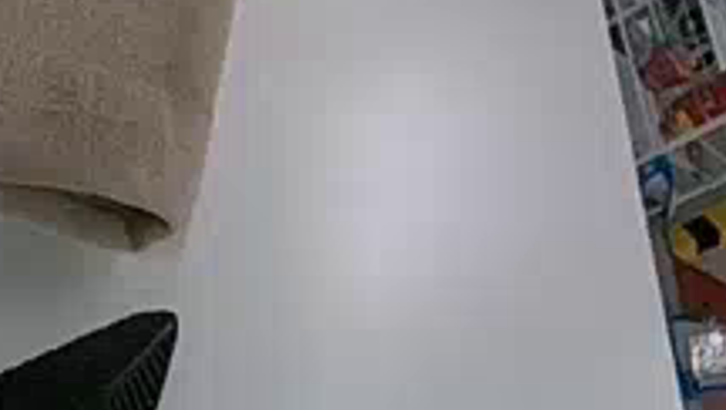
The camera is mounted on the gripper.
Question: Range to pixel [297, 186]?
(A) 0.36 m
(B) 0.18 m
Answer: (A)

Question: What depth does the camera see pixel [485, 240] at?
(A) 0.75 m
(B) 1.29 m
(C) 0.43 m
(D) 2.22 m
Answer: (C)

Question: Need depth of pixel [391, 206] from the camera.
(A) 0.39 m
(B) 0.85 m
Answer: (A)

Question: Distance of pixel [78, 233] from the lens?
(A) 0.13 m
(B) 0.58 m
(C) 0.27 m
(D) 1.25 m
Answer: (C)

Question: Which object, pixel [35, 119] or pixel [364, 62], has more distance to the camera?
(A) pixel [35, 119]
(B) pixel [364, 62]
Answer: (B)

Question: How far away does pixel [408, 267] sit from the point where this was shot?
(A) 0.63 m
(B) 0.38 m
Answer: (B)

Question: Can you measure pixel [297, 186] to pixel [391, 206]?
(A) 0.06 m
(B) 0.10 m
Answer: (A)

